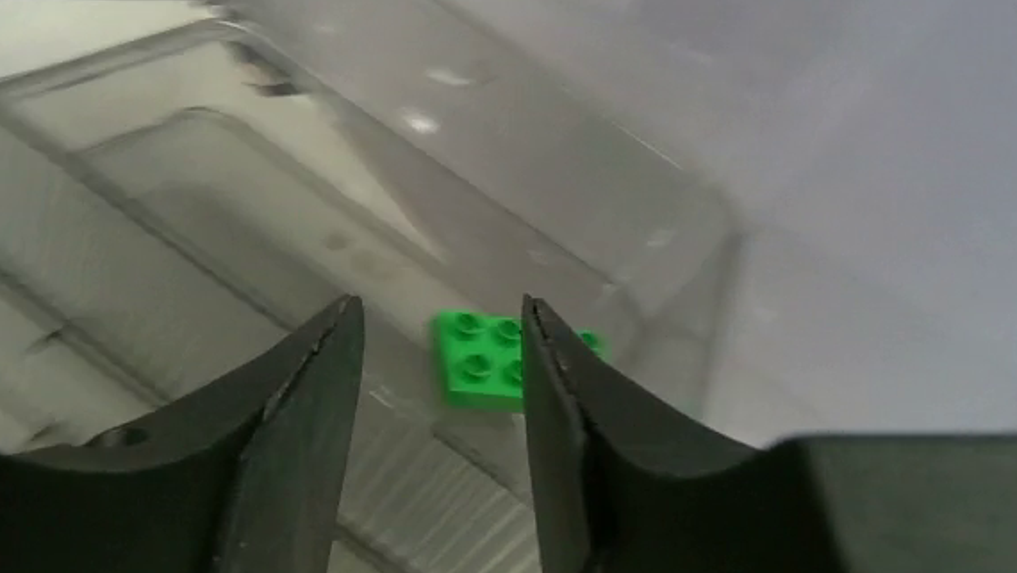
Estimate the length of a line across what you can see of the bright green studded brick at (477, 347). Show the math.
Actual span ~ 3.2 cm
Edges: (477, 313), (477, 407)
Apparent span = 407 - 313 = 94 px
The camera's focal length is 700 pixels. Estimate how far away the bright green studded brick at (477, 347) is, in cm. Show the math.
Distance = focal length * actual span / apparent span = 700 * 3.2 / 94 = 23.8 cm
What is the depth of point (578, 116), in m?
0.291
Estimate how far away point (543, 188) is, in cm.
31.3
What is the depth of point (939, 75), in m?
0.240
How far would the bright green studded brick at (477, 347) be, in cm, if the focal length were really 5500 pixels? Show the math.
Distance = focal length * actual span / apparent span = 5500 * 3.2 / 94 = 187.2 cm
